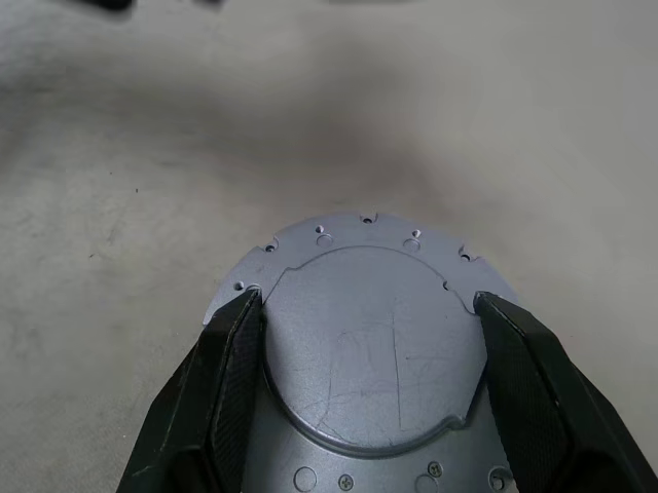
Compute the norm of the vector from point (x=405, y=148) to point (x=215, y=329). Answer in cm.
Approximately 11.5 centimeters.

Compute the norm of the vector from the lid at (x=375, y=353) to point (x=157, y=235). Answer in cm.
Approximately 8.6 centimeters.

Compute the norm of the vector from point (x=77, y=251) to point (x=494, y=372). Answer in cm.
Approximately 12.8 centimeters.

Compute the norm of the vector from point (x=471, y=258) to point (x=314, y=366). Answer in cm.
Approximately 5.3 centimeters.

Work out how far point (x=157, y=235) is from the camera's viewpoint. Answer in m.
Approximately 0.137 meters.

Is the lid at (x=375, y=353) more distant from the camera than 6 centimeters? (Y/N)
Y.

